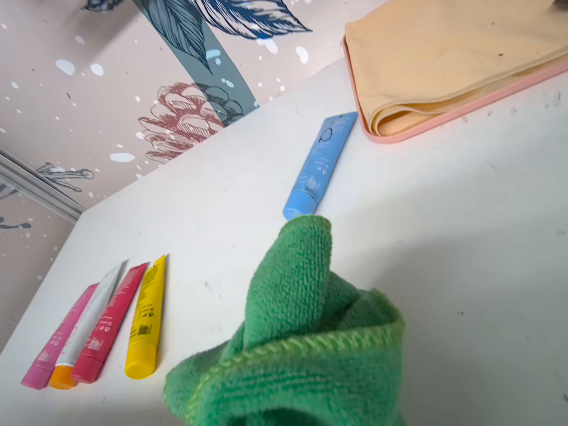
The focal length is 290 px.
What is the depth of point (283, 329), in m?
0.068
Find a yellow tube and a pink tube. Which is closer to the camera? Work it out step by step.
Yellow tube: pixel (141, 356), depth ≈ 26.9 cm
Pink tube: pixel (38, 374), depth ≈ 39.2 cm
Compare the depths: 26.9 < 39.2
Closer: yellow tube
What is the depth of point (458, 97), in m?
0.223
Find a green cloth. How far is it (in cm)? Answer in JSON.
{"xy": [288, 396], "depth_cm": 5.9}
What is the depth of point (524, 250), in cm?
16.0
